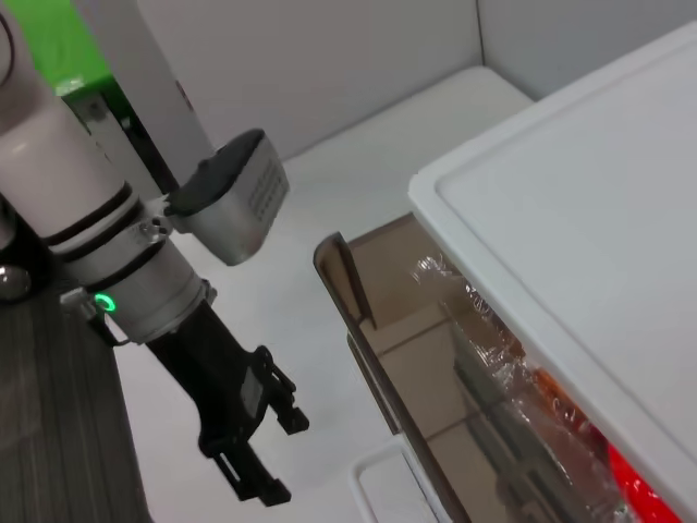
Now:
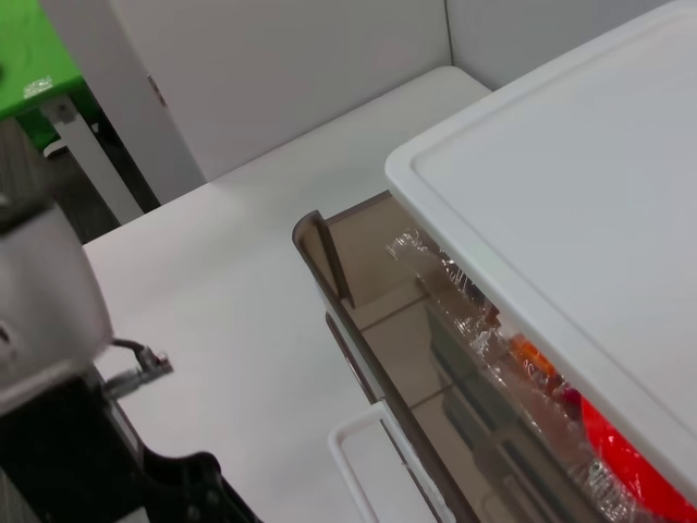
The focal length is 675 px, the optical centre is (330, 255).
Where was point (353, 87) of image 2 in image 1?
[381, 90]
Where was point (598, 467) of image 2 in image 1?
[623, 511]
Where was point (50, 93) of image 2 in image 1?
[82, 91]
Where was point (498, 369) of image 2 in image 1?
[522, 403]
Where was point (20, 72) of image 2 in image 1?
[52, 69]
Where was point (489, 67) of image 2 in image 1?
[521, 69]
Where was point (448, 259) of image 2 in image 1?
[471, 287]
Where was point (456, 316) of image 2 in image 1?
[480, 345]
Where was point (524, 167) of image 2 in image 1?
[552, 192]
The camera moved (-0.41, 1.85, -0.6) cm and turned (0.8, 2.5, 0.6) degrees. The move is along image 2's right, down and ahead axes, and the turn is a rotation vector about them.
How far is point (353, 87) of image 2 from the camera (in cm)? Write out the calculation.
In image 1: (381, 90)
Lens distortion: small
Corrected for the turn = (381, 90) rotated by (-0.8, -2.5, -0.6) degrees = (350, 100)
Shift in y = 100 - 87 = 13 px
Pixels from centre = 100 - 255 = -155 px
Depth = (focal length * move down - pixels from centre * move ahead) / shift = (675 * 1.85 - (-155) * (-0.6)) / 13 = (1248.75 - 93) / 13 = 1155.75 / 13 = 88.9 cm
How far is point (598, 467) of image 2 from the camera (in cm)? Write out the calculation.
In image 1: (623, 511)
Lens distortion: small
Corrected for the turn = (623, 511) rotated by (-0.8, -2.5, -0.6) degrees = (593, 514)
Shift in y = 514 - 467 = 47 px
Pixels from centre = 514 - 255 = 259 px
Depth = (focal length * move down - pixels from centre * move ahead) / shift = (675 * 1.85 - 259 * (-0.6)) / 47 = (1248.75 - (-155.4)) / 47 = 1404.15 / 47 = 29.9 cm
